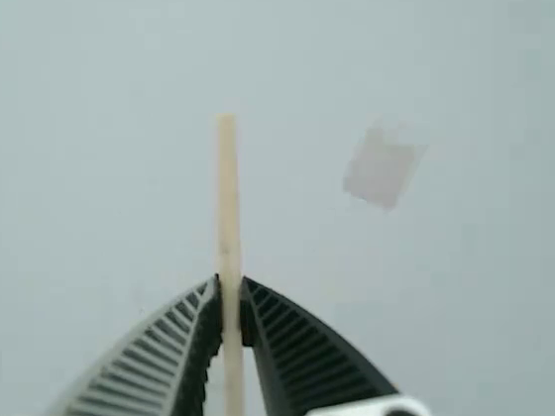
| point column 112, row 191 or point column 388, row 310 farther away | Point column 388, row 310 |
| Euclidean point column 102, row 257–point column 388, row 310 | 28 centimeters |
| distance point column 515, row 208 to point column 12, row 291 | 47 centimeters |
